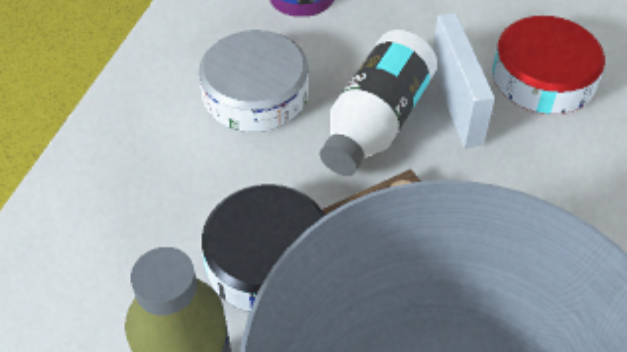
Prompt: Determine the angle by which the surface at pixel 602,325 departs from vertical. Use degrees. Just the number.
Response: 11

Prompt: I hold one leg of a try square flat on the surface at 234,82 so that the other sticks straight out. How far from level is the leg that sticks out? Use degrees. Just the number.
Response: 90

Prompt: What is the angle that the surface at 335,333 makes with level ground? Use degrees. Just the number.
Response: 77

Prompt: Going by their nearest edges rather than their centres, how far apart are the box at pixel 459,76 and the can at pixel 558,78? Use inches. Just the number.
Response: 1.1

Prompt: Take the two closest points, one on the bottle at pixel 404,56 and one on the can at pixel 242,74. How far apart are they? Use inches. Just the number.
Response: 1.2

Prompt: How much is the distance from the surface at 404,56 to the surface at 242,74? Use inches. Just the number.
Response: 4.9

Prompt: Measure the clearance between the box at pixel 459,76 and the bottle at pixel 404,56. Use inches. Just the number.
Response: 0.2

